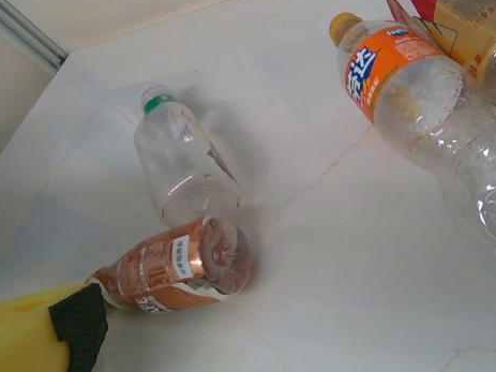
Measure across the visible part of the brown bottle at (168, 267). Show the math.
Real size ~ 5.5 cm
Edges: (155, 235), (185, 308)
Apparent size = sqrt((185 - 155)**2 + (308 - 235)**2) = 79 px
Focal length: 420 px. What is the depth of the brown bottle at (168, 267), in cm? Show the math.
Depth = focal length * real size / apparent size = 420 * 5.5 / 79 = 29.2 cm
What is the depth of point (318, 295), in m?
0.28
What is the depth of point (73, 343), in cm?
8.4
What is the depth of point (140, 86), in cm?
57.9
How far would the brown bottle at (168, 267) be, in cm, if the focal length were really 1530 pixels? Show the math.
Depth = focal length * real size / apparent size = 1530 * 5.5 / 79 = 106.5 cm
